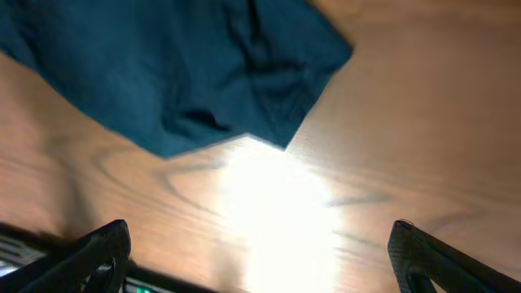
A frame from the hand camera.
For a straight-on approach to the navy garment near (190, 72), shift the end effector 8cm to the left and 2cm up.
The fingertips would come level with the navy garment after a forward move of 24cm.
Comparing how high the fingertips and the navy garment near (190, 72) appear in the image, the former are lower.
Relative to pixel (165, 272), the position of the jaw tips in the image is higher.
